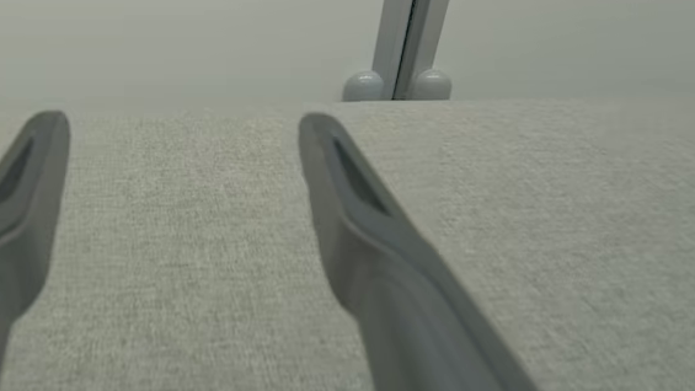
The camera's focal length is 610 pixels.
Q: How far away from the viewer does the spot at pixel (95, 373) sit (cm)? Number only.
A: 15.5
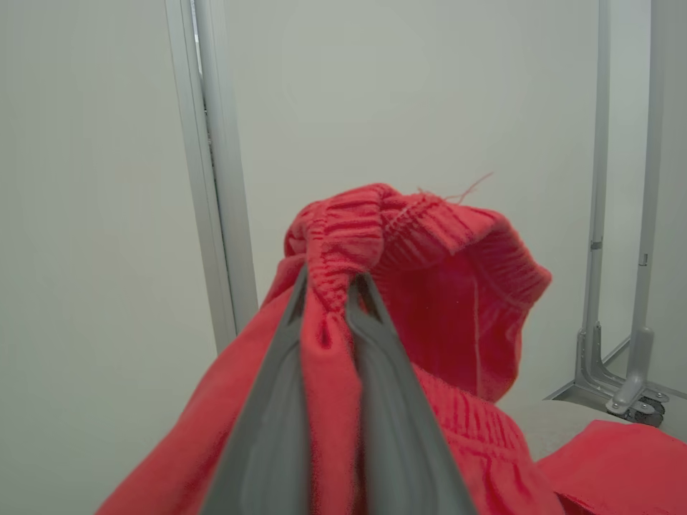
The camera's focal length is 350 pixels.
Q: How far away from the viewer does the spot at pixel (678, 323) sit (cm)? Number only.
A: 97.8
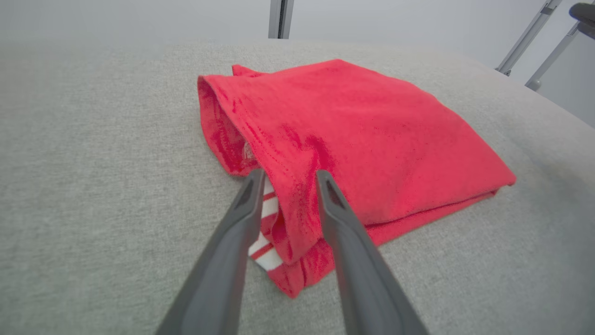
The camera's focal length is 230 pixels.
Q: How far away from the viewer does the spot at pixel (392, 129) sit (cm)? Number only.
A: 16.9
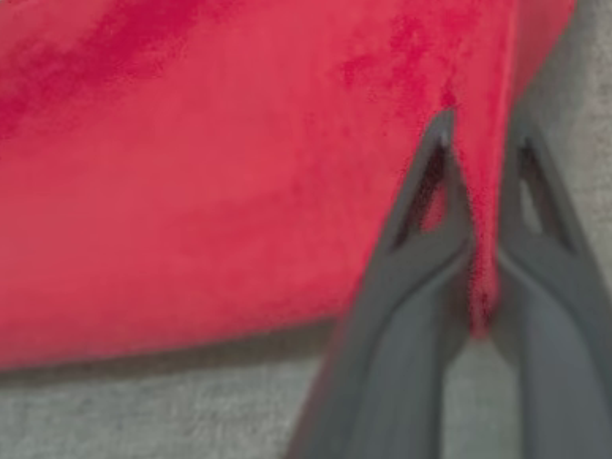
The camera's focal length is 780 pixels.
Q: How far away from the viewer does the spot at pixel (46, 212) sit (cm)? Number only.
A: 15.8
